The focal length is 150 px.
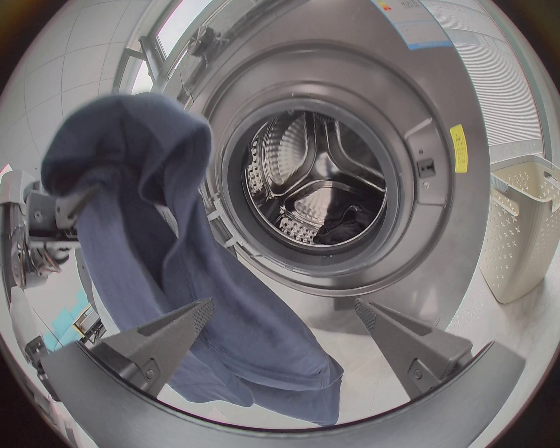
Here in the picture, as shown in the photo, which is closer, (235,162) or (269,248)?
(235,162)

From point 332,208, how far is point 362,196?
113 millimetres

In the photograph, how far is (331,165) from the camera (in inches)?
17.04

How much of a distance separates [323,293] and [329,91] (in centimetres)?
36.9

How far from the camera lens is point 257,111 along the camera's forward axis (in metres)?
0.18

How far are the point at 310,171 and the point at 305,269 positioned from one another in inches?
12.58

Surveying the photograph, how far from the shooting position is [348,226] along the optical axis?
31.4 cm

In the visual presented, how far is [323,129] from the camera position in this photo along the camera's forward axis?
0.39 meters

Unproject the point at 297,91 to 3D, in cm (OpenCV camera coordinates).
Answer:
(2.2, -16.5, 15.0)

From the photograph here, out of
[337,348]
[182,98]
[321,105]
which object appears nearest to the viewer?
[321,105]

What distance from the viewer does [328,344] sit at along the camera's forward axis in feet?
1.29

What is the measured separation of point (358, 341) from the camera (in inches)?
13.99

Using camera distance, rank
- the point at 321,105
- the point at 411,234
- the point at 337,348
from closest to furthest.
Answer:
the point at 321,105 → the point at 411,234 → the point at 337,348

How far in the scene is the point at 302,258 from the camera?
0.34 m

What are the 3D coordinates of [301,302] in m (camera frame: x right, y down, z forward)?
(0.061, 0.226, 0.404)

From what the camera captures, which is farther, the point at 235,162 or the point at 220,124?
the point at 235,162

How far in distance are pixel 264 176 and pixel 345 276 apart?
45.6cm

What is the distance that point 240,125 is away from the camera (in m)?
0.20

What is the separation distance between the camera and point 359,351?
1.076 ft

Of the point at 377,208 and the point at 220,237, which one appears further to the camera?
the point at 220,237

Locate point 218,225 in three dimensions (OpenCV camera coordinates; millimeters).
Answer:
(-142, 3, 335)

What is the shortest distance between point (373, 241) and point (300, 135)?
0.39 meters

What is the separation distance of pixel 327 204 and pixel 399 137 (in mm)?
396
